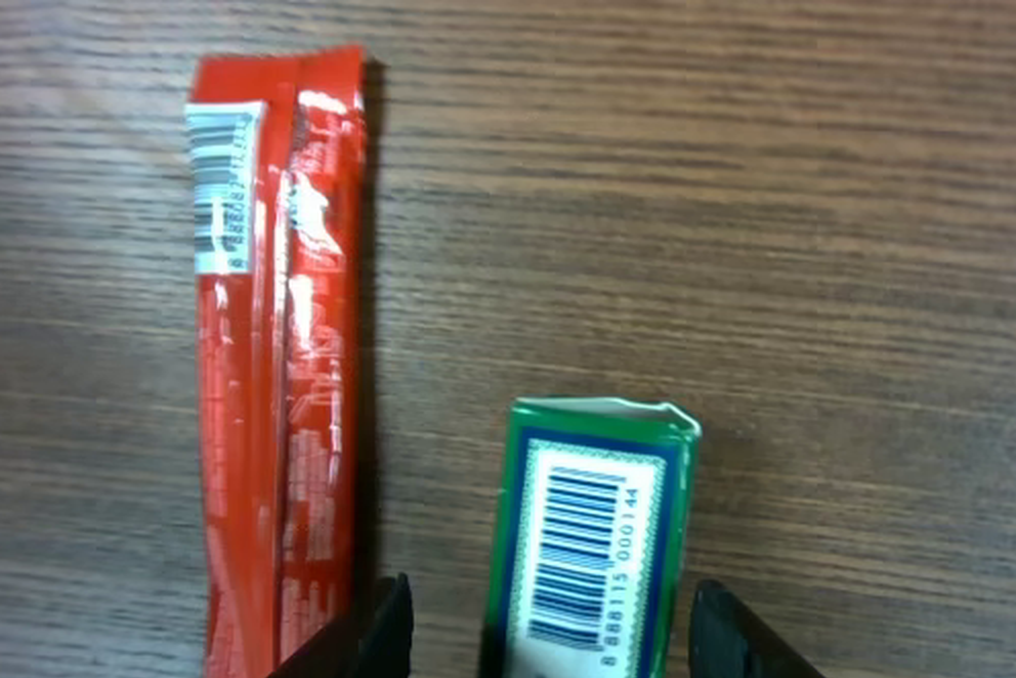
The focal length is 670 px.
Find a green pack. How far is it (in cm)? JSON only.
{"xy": [599, 451], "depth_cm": 8.6}
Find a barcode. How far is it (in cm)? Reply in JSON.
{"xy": [220, 123], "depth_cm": 12.1}
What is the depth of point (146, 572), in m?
0.129
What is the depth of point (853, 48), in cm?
11.5
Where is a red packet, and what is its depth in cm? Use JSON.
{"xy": [275, 109], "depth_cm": 12.0}
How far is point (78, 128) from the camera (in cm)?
12.9
